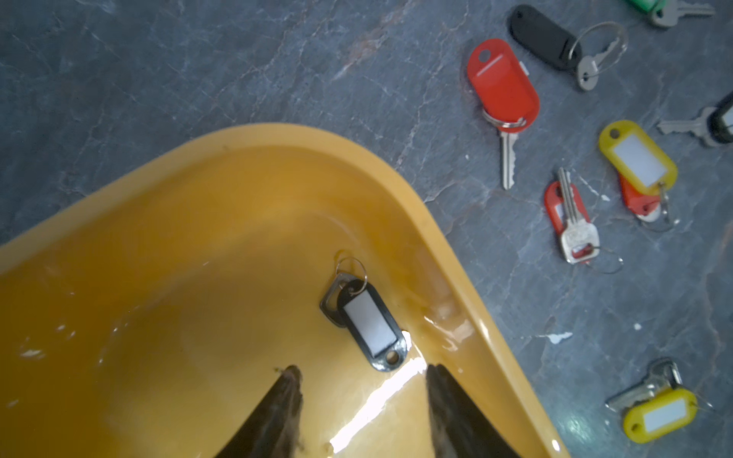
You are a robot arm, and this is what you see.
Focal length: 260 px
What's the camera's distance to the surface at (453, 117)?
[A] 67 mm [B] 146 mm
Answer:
B
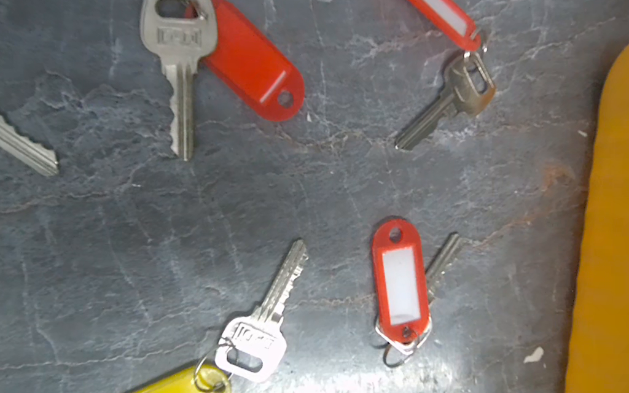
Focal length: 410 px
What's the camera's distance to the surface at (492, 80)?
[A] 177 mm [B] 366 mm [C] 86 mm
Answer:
A
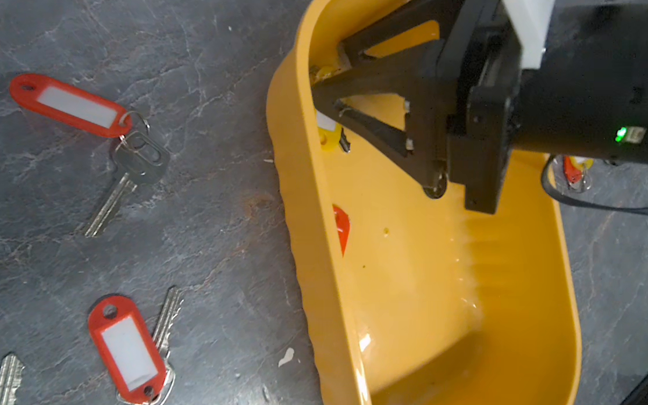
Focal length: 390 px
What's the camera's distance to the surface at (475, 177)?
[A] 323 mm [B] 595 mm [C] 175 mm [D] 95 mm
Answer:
C
